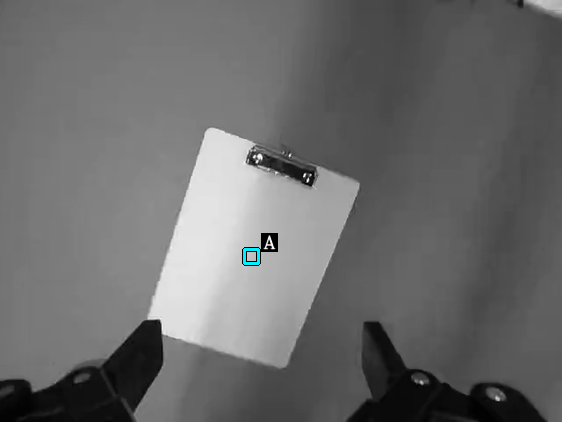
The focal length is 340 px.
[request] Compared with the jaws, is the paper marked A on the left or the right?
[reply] left
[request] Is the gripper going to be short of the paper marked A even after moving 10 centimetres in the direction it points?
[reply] yes
